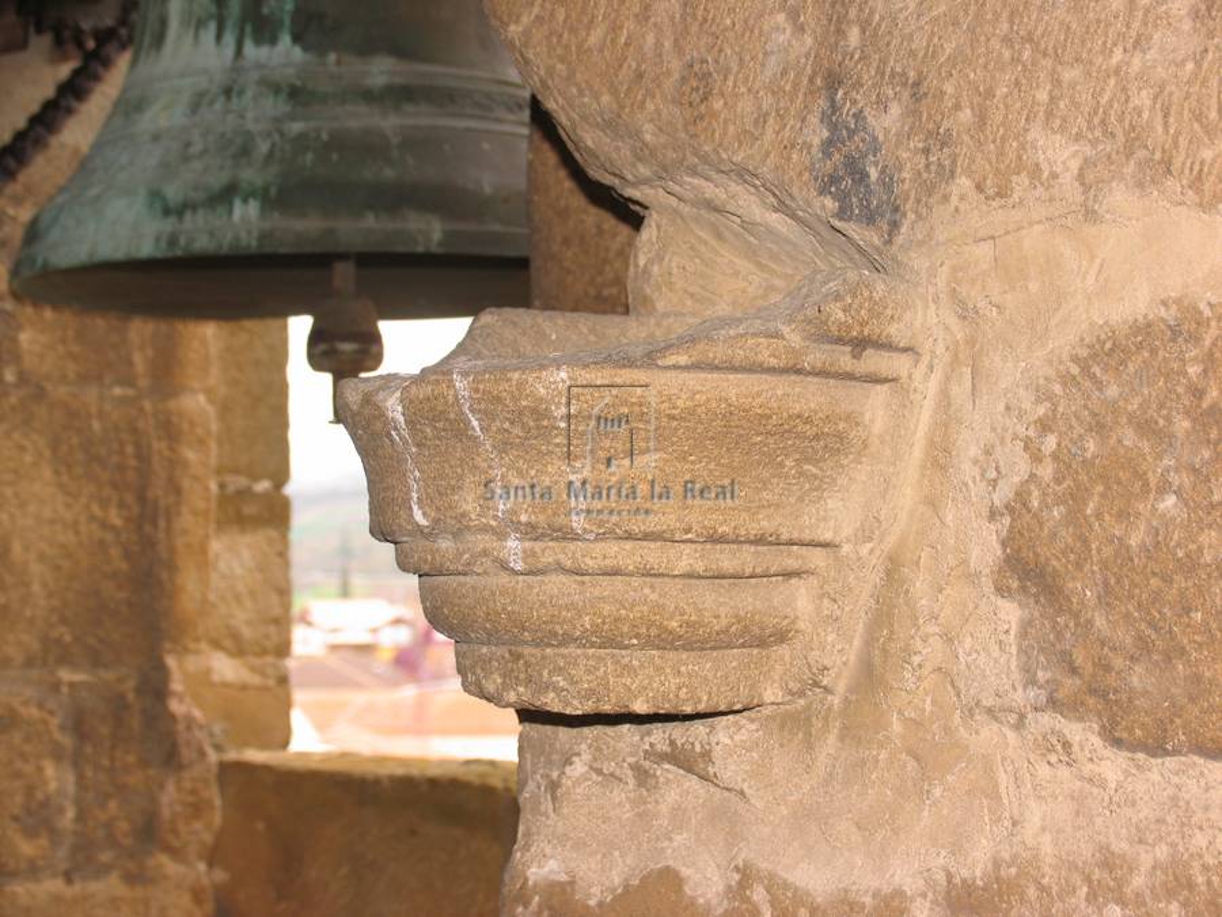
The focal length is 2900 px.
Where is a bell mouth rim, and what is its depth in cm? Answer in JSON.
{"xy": [280, 284], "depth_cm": 453.7}
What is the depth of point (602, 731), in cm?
313.3
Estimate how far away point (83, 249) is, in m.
4.057
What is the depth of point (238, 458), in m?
6.182
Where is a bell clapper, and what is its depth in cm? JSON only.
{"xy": [344, 333], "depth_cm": 422.8}
